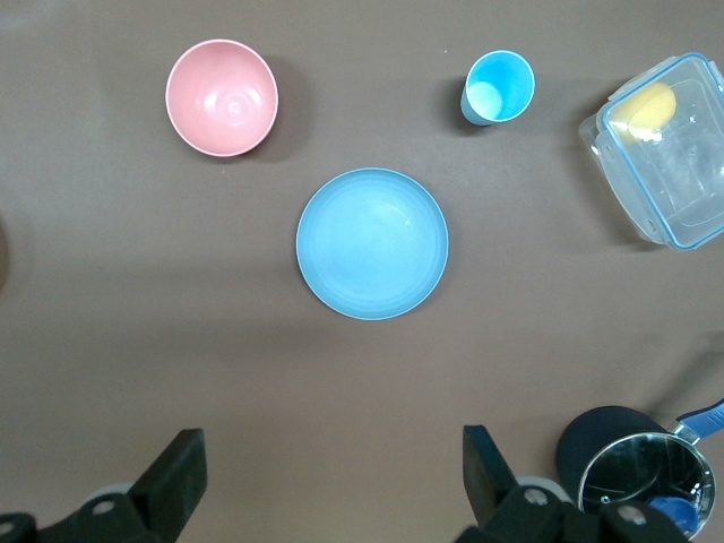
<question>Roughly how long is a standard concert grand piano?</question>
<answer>About 2.7 metres</answer>
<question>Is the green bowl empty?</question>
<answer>The bowl is pink, and it's empty.</answer>
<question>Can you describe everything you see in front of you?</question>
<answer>Several pieces of kitchenware are spread out on a plain surface: a bowl, a plate, a cup, a clear lidded container with something yellow inside, and a pot with a handle. Two dark gripper fingers reach in from the bottom edge.</answer>
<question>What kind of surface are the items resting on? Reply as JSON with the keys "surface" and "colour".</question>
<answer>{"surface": "plain, smooth flat surface", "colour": "greyish brown"}</answer>
<question>Distance from camera to the blue plate at (373, 244): does it exceed 400mm? Return JSON.</question>
<answer>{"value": true}</answer>
